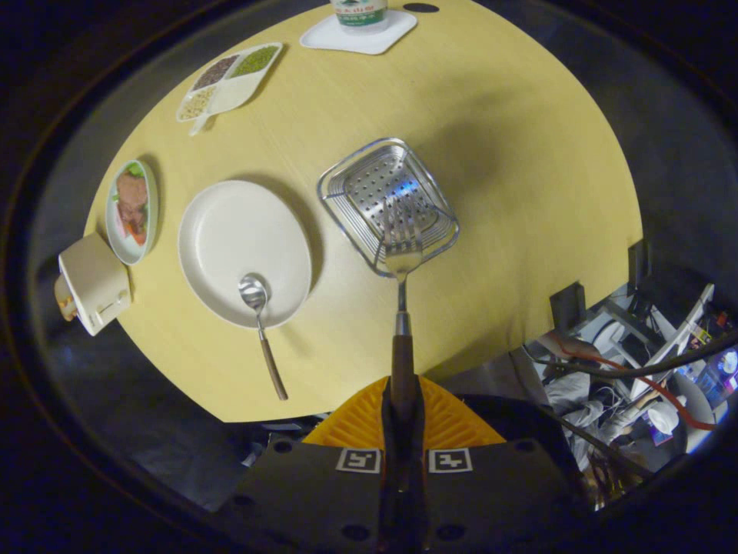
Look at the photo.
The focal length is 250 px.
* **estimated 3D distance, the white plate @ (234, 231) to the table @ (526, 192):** 36.3 centimeters
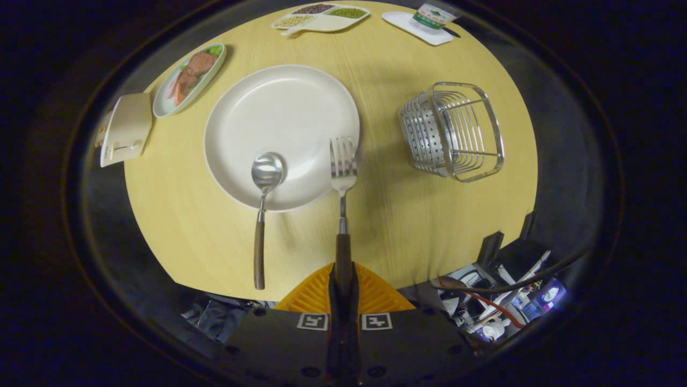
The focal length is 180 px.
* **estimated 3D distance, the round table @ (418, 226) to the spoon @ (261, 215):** 22.0 centimeters
